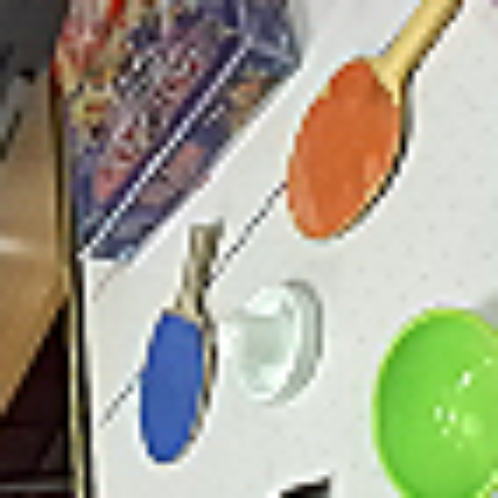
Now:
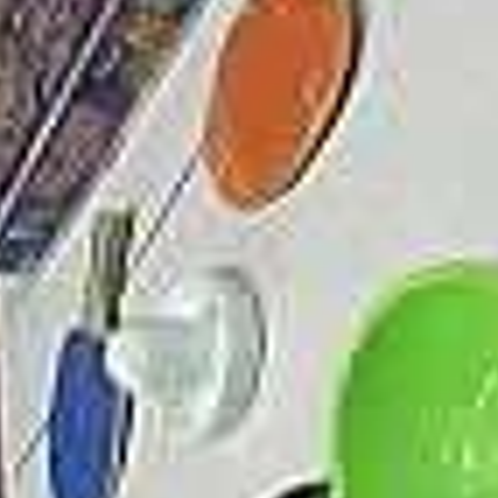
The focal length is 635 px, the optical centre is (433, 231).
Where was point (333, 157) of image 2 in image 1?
[379, 216]
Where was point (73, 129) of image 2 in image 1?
[180, 158]
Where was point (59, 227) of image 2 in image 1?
[152, 228]
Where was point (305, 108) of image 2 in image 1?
[363, 178]
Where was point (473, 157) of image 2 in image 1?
[472, 234]
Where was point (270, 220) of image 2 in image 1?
[331, 251]
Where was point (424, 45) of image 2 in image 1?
[448, 152]
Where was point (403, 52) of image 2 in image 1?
[434, 154]
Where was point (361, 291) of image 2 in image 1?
[393, 309]
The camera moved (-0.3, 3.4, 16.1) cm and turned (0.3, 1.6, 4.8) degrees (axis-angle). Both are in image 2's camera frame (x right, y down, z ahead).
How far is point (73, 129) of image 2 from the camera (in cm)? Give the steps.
Match in image 1: (180, 158)
Lens distortion: small
With the camera's turn undone = (180, 158) rotated by (-0.3, -1.6, -4.8) degrees = (154, 183)
Disparity in x = 154 - 73 = 81 px
Pixels from centre = 154 - 433 = -279 px
Depth = (focal length * move right - pixels from centre * move ahead) / disparity = (635 * (-0.3) - (-279) * 16.1) / 81 = (-190.5 - (-4491.9)) / 81 = 4301.4 / 81 = 53.1 cm
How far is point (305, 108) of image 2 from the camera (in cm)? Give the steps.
Match in image 1: (363, 178)
Lens distortion: small
With the camera's turn undone = (363, 178) rotated by (-0.3, -1.6, -4.8) degrees = (341, 188)
Disparity in y = 188 - 108 = 80 px
Pixels from centre = 188 - 231 = -43 px
Depth = (focal length * move down - pixels from centre * move ahead) / disparity = (635 * 3.4 - (-43) * 16.1) / 80 = (2159 - (-692.3)) / 80 = 2851.3 / 80 = 35.6 cm
